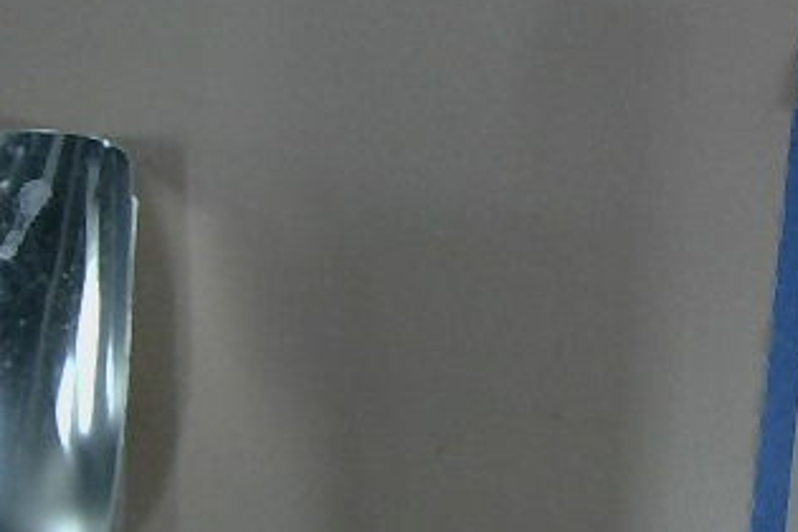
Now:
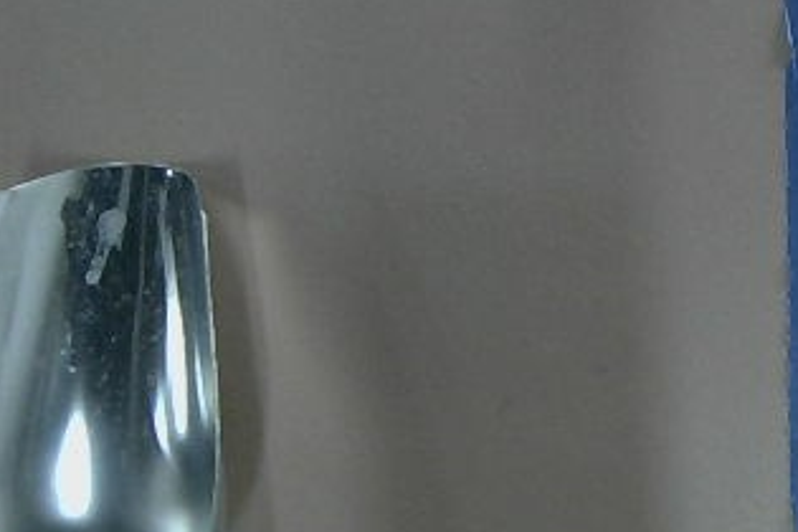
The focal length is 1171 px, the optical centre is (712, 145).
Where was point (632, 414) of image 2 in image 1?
[582, 468]
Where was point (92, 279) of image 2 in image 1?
[6, 254]
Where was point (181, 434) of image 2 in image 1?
[84, 435]
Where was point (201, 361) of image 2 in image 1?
[114, 356]
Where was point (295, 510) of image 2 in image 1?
[201, 531]
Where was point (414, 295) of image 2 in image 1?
[359, 311]
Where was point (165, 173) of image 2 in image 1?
[100, 147]
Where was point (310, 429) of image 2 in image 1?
[228, 444]
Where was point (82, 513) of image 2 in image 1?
out of view
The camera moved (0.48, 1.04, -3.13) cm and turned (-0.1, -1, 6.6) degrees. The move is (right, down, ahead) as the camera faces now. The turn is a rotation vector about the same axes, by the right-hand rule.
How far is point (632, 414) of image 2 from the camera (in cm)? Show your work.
Match in image 1: (582, 468)
Lens distortion: small
Without the rotation = (582, 468) rotated by (0.1, 1, -6.6) degrees = (640, 477)
Parallax in y = 477 - 414 = 63 px
Pixels from centre = 477 - 145 = 332 px
Depth = (focal length * move down - pixels from centre * move ahead) / parallax = (1171 * 1.04 - 332 * (-3.13)) / 63 = (1217.84 - (-1039.16)) / 63 = 2257 / 63 = 35.8 cm
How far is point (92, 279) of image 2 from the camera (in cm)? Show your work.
Match in image 1: (6, 254)
Lens distortion: small
Without the rotation = (6, 254) rotated by (0.1, 1, -6.6) degrees = (51, 329)
Parallax in y = 329 - 279 = 50 px
Pixels from centre = 329 - 145 = 184 px
Depth = (focal length * move down - pixels from centre * move ahead) / parallax = (1171 * 1.04 - 184 * (-3.13)) / 50 = (1217.84 - (-575.92)) / 50 = 1793.76 / 50 = 35.9 cm
